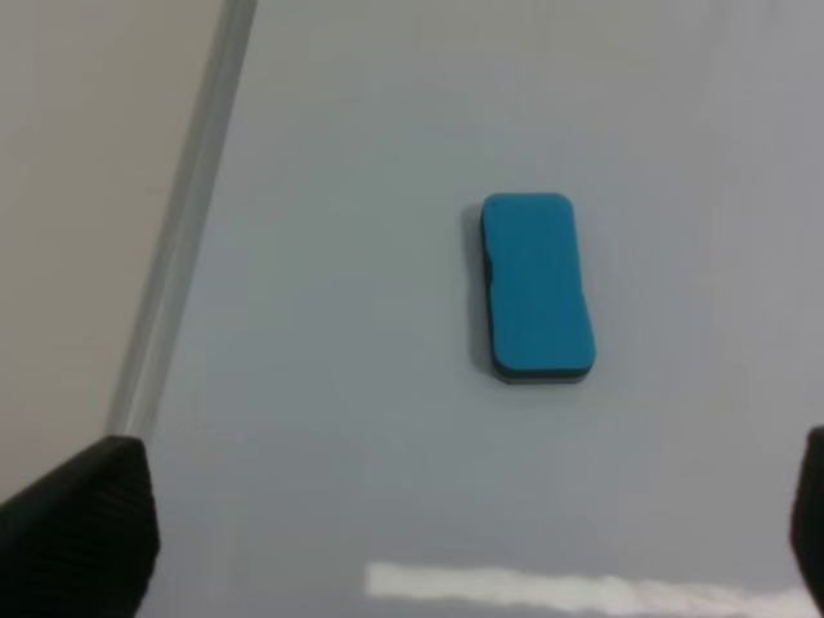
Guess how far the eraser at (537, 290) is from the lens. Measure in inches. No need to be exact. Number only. 14
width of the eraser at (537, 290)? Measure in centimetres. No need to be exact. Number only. 4
